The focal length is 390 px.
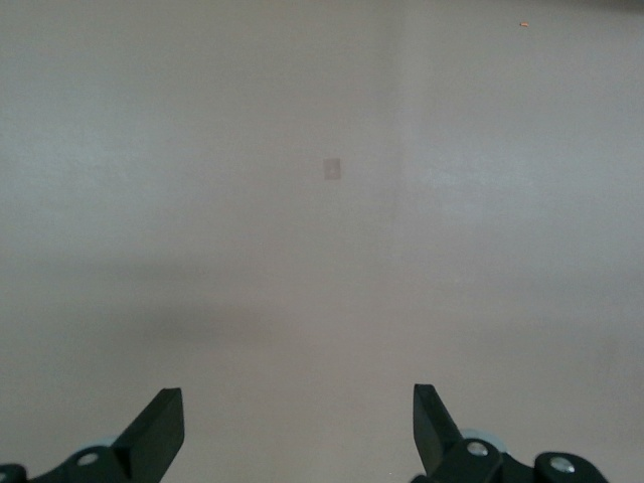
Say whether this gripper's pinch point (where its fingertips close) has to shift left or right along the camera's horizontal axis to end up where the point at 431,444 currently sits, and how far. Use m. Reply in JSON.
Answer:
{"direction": "right", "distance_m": 0.044}

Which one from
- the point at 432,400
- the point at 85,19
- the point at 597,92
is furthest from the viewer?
the point at 597,92

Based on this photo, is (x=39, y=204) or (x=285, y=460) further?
(x=285, y=460)

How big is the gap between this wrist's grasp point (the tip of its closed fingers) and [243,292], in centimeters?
41.8

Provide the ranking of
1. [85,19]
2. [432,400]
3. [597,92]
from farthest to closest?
[597,92]
[85,19]
[432,400]

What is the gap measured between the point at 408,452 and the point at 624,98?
61.9 centimetres

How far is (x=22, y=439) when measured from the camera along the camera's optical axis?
1.884 feet

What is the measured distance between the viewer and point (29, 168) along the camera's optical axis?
1.771 feet

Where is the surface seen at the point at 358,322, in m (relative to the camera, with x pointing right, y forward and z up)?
(0.050, 0.579, -0.114)

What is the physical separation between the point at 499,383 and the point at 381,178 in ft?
1.191

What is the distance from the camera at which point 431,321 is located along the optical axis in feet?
1.912

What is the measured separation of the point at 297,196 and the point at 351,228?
9.1 centimetres

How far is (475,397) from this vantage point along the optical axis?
59.7 cm

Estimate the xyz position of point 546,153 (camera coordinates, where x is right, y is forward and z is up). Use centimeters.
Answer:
(32.5, 56.6, 13.5)

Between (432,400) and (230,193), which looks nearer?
(432,400)

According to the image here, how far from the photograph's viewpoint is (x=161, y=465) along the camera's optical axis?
12.8cm

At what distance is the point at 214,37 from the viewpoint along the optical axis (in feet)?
1.752

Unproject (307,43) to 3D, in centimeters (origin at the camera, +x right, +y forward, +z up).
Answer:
(-2.5, 54.0, 28.1)

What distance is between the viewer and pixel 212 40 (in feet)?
1.753

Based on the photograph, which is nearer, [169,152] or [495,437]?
[169,152]

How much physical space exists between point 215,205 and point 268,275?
12.4cm

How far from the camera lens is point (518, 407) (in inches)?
23.66

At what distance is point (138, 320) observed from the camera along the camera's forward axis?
566 millimetres

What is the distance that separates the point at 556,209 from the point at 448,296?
0.206 m

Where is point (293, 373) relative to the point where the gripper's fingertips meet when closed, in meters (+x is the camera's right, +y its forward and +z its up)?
(-0.037, 0.418, -0.129)

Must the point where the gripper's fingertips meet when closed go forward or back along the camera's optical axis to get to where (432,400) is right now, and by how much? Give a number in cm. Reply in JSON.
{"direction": "back", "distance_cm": 3.2}

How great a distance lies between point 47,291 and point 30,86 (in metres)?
0.286
